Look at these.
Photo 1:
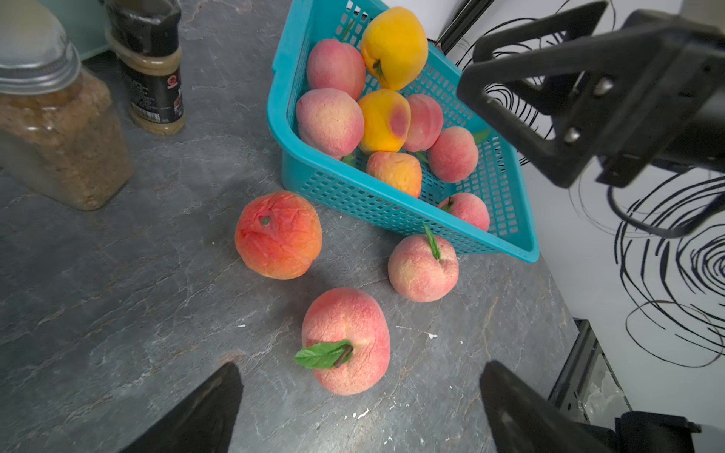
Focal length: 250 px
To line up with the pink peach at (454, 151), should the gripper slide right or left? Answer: Right.
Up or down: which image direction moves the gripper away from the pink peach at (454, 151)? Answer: Down.
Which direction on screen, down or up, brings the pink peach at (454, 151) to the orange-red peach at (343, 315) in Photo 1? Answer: Down.
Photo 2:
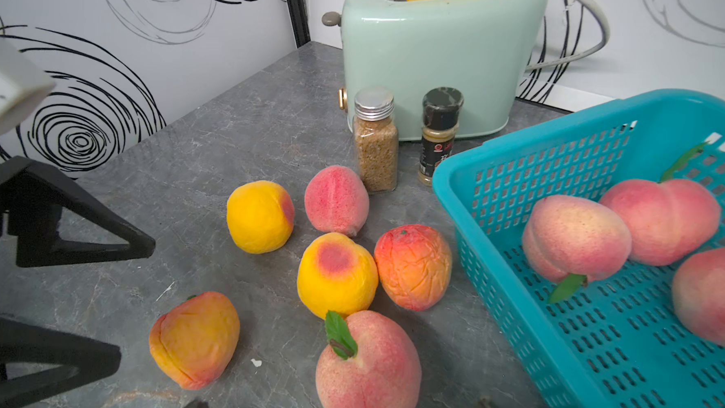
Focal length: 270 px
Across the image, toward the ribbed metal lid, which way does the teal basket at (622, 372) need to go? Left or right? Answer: Left.
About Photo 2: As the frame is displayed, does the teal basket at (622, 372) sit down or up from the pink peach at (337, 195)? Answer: Down.
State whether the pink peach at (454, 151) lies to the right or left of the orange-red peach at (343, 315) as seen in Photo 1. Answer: Right.
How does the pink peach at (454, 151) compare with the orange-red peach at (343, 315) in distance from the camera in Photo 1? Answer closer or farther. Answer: Farther.
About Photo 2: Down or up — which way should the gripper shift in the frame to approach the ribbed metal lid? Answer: Up.
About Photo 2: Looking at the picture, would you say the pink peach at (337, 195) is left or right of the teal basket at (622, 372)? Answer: Left.
